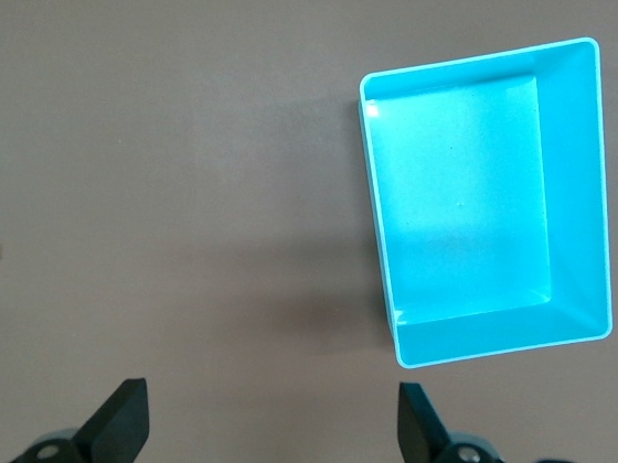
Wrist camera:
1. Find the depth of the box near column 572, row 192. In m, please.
0.493 m, roughly.
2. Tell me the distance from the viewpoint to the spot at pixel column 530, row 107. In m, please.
0.531 m or so.
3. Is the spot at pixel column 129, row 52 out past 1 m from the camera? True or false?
False
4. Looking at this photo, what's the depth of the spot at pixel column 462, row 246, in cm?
Looks like 55.6 cm.
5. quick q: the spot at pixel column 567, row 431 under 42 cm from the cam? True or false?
False
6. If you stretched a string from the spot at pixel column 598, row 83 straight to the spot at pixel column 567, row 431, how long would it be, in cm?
I'd say 46.3 cm.
